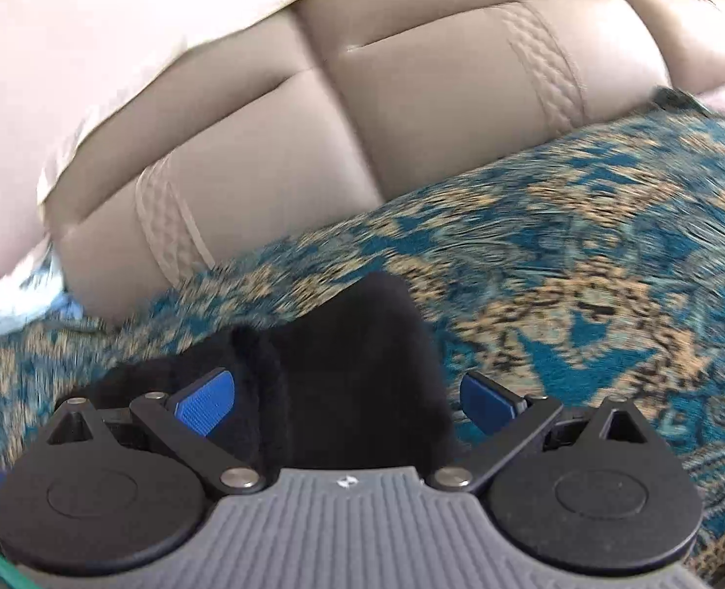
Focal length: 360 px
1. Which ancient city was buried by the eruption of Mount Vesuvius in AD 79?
Pompeii was buried by that eruption, along with nearby towns such as Herculaneum.
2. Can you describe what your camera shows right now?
A crumpled piece of dark cloth lies in front of my gripper on a blue and tan patterned fabric. Behind it is a padded, light-coloured panel with stitched diamond patterns. My two gripper fingers, with blue pads, are open at the bottom of the view.
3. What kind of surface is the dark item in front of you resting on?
It is resting on a blue fabric with a tan floral pattern.
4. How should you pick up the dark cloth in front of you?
Pinch a raised fold gently.
5. How much distance separates the camera from the grey padded headboard at pixel column 352, row 143, in cm? Answer in a sentence.
Looking through the camera, the grey padded headboard at pixel column 352, row 143 is about 52.1cm away.
